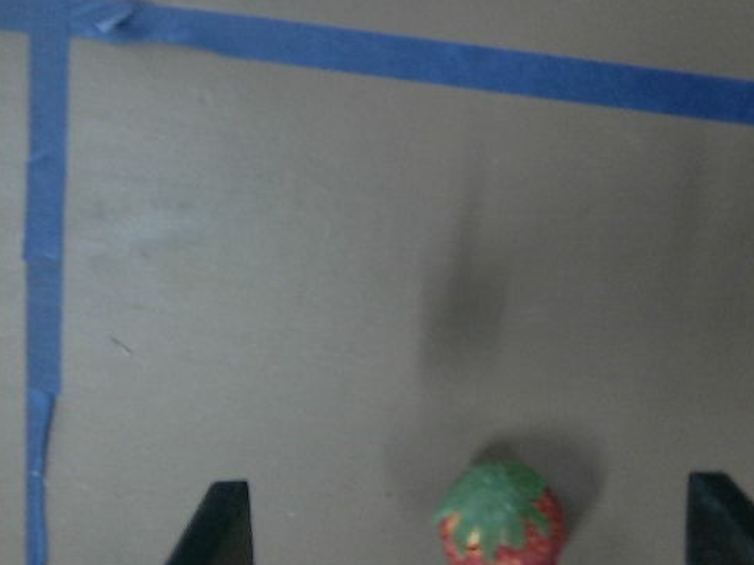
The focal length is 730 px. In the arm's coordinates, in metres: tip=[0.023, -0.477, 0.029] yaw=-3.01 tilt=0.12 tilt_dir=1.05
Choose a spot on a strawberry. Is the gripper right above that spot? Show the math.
Strawberry: pixel (498, 520)
Where the gripper would land: (465, 426)
Gap right in the picture ≈ 0.008 m
Gap up in the picture ≈ -0.013 m
Picture right, in the arm's axes = (cos(yaw), sin(yaw)) = (cos(-3.01), sin(-3.01)) = (-0.991, -0.131)
Picture up, in the arm's axes = (-sin(yaw), cos(yaw)) = (0.131, -0.991)
Move = gap right × picture right + gap up × picture up = 0.008 × (-0.991, -0.131) + (-0.013) × (0.131, -0.991) = (-0.010, 0.012) m
New position = tip + move = (0.023, -0.477) + (-0.010, 0.012) = (0.013, -0.465) m
Length of the move = √((-0.010)² + 0.012²) = 0.016 m
Lined up (within 0.02 m)? 0.016 < 0.02, so yes
